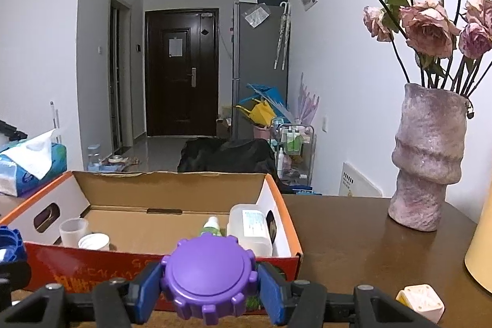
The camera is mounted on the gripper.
Q1. Suppose a cable pulls the vase and the purple ridged cap @ (208, 279) toward the lens at the same speed. Does the purple ridged cap @ (208, 279) arrive first?
(A) no
(B) yes
A1. B

Q2. If motion from the purple ridged cap @ (208, 279)'s position to the vase's position continued one more equal step, would it end up to the right or left of the vase?
(A) right
(B) left
A2. A

Q3. Suppose the vase and the purple ridged cap @ (208, 279) were aligned directly in front of the lens, one behind the other. Which would be hidden, the vase or the purple ridged cap @ (208, 279)?
(A) the purple ridged cap
(B) the vase
A3. B

Q4. If the picture were gradually cropped from its right side, which of the vase or the purple ridged cap @ (208, 279) would survive longer?
(A) the vase
(B) the purple ridged cap
A4. B

